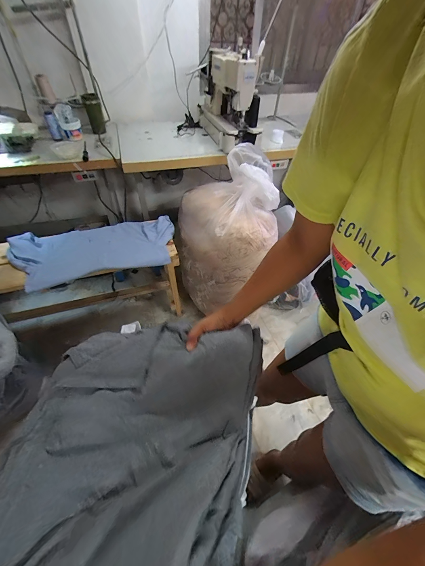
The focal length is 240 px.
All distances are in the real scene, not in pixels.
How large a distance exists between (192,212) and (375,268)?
1.01m

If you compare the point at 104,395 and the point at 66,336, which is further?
the point at 66,336

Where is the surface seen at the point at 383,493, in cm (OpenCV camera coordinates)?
(25.5, 31.4, 35.3)

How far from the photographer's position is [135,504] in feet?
1.10

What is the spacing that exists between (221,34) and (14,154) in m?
1.46

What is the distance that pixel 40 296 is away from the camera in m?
1.47

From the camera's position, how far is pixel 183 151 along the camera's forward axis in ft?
4.37

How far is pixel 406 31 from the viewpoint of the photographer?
157 millimetres

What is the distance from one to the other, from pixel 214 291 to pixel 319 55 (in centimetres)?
212.9

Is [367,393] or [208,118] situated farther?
[208,118]

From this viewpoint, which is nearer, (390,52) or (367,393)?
(390,52)

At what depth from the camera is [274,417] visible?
1098 mm

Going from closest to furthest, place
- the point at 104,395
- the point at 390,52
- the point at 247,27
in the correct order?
the point at 390,52
the point at 104,395
the point at 247,27

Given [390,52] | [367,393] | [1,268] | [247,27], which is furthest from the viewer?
[247,27]

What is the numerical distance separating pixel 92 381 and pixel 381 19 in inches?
22.39

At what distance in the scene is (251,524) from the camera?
2.175 feet

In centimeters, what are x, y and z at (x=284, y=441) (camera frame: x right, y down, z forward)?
(31.2, 69.2, 103.0)

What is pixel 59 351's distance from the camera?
4.080 ft

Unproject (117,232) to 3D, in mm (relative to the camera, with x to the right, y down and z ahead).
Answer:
(-462, -246, 1149)

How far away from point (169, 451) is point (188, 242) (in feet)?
3.04

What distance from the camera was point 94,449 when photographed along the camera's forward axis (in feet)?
1.29

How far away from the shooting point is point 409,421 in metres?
0.28

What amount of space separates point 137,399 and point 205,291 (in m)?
0.85
